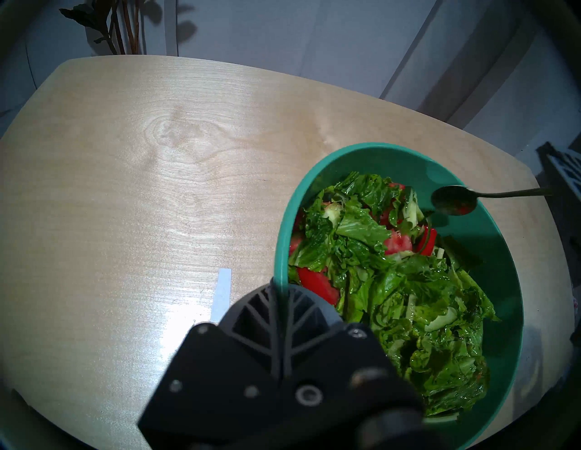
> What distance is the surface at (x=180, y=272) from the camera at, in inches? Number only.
7.0
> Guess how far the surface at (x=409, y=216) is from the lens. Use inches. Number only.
6.8
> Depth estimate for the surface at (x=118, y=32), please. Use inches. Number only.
30.8
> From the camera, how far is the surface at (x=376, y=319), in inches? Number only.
5.2
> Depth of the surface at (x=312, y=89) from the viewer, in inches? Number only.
13.7
